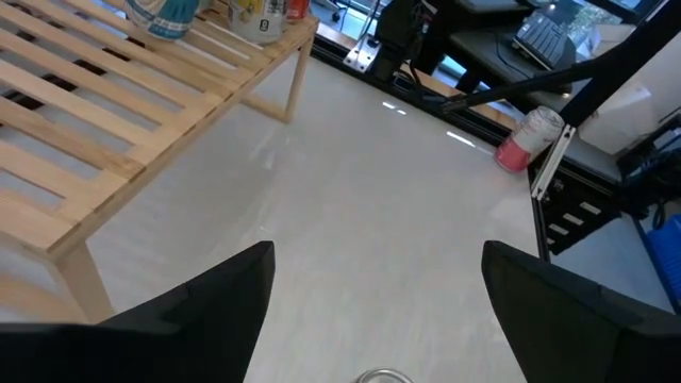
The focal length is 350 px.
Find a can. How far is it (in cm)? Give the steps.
Pixel: (256, 15)
Edge pixels: (230, 21), (285, 21)
Span in pixels = 285 − 230 = 55 px
Real span ≈ 5.5 cm
Depth = focal length × real span ÷ span in pixels = 350 × 5.5 ÷ 55 = 35.0 cm
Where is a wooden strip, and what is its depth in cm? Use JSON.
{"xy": [46, 92], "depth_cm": 22.4}
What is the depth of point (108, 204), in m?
0.196
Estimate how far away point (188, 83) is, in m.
0.280
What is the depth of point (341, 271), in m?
0.415
